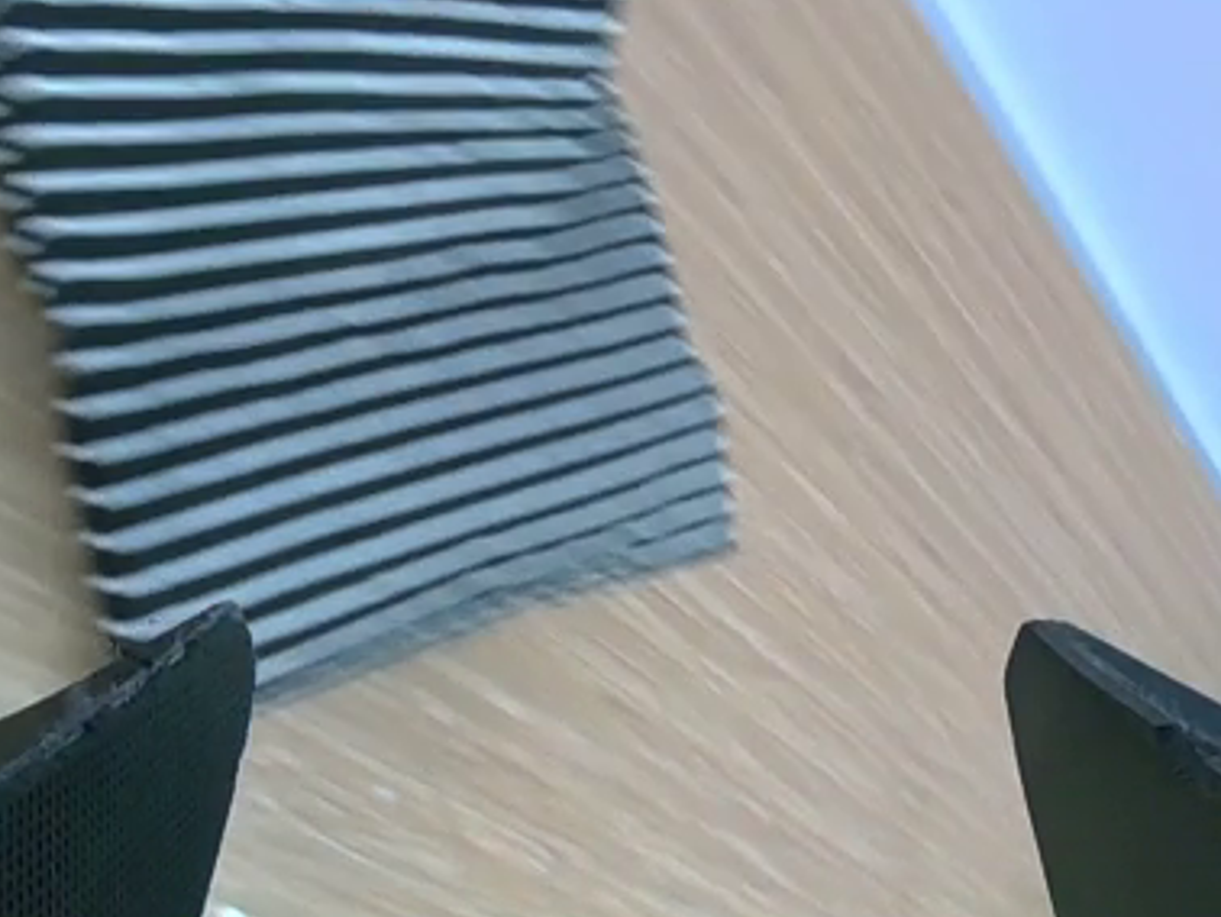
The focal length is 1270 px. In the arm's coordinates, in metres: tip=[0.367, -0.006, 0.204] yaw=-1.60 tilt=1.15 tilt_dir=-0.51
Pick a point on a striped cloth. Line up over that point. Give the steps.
Striped cloth: at (324, 198)
Where the gripper would land: (26, 603)
Error right in the image ≈ 0.058 m
Error up in the image ≈ 0.098 m
Image right, in the arm's axes = (cos(yaw), sin(yaw)) = (cos(-1.60), sin(-1.60)) = (-0.029, -1.000)
Image up, in the arm's axes = (-sin(yaw), cos(yaw)) = (1.000, -0.029)
Move = error right · image right + error up · image up = 0.058 · (-0.029, -1.000) + 0.098 · (1.000, -0.029) = (0.096, -0.061) m
Target = tip + move = (0.367, -0.006) + (0.096, -0.061) = (0.463, -0.067) m
Length of the move = √(0.096² + (-0.061)²) = 0.114 m
Lined up before moving (within 0.02 m)? 0.114 ≥ 0.02, so no
